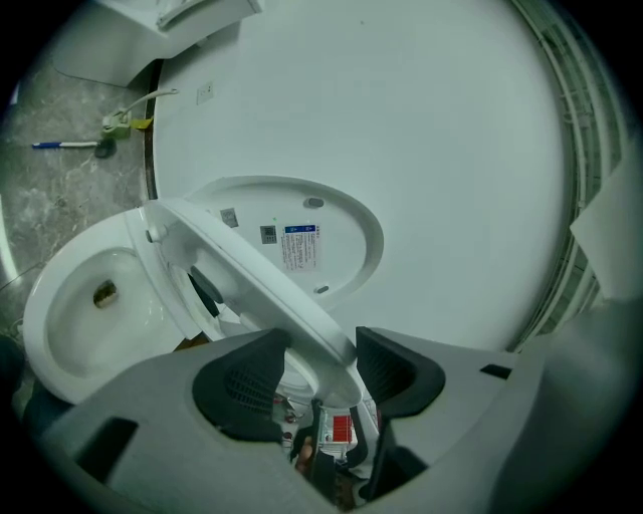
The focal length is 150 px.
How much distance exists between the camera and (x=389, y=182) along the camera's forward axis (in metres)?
0.37

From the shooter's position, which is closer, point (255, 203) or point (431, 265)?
point (255, 203)

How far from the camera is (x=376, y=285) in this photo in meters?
0.50

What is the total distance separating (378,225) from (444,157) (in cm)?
31.0

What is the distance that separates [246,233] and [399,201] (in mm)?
422

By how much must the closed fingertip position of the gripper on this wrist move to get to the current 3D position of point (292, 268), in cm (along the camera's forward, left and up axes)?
(31.4, 8.8, 1.3)

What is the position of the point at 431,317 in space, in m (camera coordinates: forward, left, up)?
(0.573, -0.502, -0.290)

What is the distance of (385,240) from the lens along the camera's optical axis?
0.43 meters

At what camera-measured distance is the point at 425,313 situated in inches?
22.08

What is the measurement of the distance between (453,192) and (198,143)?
2.585 feet

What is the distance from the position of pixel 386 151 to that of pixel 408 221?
0.687ft

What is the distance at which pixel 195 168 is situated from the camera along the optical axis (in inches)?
13.35

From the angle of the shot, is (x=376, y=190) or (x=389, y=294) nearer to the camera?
(x=376, y=190)

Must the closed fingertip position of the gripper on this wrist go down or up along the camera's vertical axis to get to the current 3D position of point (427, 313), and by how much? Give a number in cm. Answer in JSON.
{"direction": "down", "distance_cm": 20.9}

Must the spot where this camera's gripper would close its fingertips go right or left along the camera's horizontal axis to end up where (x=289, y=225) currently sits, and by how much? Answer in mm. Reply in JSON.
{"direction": "left", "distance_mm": 87}

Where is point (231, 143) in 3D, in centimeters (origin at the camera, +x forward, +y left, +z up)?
(32.3, 24.3, 30.3)

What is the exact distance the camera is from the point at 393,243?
43.7 cm

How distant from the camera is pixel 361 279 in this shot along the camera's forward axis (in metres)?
0.45

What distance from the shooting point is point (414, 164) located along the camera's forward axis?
34.8 centimetres

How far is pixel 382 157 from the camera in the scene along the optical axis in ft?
1.15

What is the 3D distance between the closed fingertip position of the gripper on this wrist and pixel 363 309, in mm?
475

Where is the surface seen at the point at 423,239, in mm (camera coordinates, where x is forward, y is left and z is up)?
(433, -328, 47)

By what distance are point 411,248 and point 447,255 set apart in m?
0.17

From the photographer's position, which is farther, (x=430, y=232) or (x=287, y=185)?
(x=430, y=232)

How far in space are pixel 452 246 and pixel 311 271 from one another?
501mm
